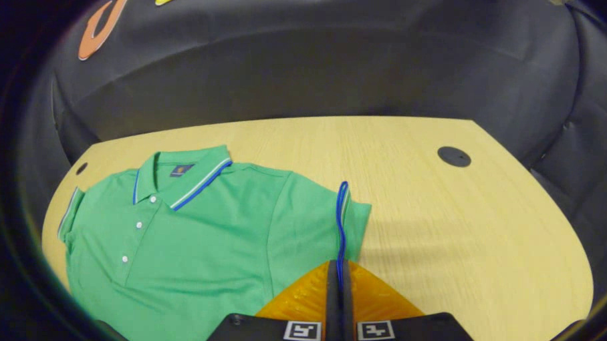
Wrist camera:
Prompt: How far do you reckon the wooden table at (456, 239) is from the green polo shirt at (196, 239)?
(1) 6.6 cm (2) 24.8 cm (3) 12.8 cm (4) 48.0 cm
Response: 2

Prompt: Let me know the depth of the wooden table at (456, 239).
(1) 22.3 cm (2) 14.9 cm
Response: 2

Prompt: Of point (303, 25) and the green polo shirt at (196, 239), is the latter farther from the camera?
(1) No (2) Yes
Response: 1

Prompt: What is the distance between the camera and point (293, 51)?
(1) 53.6 cm (2) 30.7 cm
Response: 2

Prompt: Which sits closer to the camera, point (351, 249) or point (178, 195), in this frame?
(1) point (178, 195) (2) point (351, 249)
Response: 2

